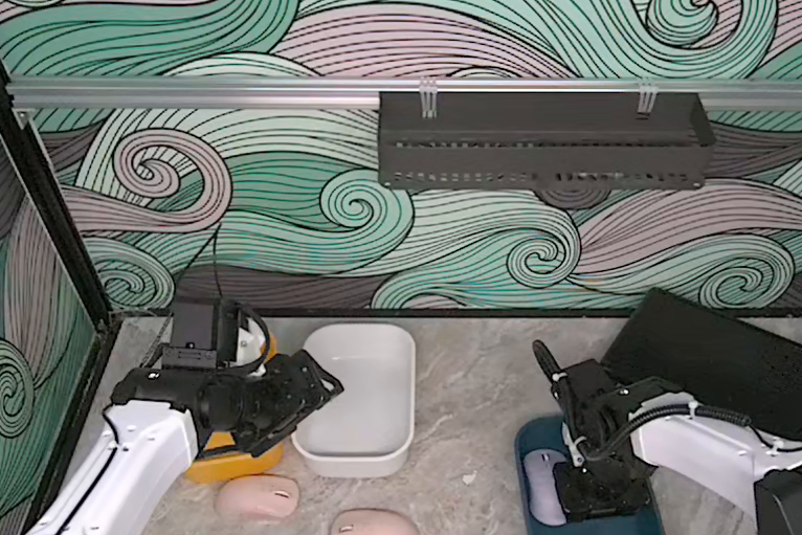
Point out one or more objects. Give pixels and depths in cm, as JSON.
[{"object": "pink mouse near yellow box", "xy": [241, 496], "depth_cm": 100.1}, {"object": "black briefcase", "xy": [727, 354], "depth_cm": 112.6}]
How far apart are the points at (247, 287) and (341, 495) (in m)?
0.411
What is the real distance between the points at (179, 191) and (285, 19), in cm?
31.4
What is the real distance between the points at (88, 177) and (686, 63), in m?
0.831
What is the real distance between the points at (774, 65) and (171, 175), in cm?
82.3
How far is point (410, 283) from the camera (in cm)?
123.5
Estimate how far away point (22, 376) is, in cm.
105.1
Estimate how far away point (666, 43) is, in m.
0.943
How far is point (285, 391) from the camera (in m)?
0.780
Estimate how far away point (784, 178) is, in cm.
109.2
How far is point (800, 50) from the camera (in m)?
0.946
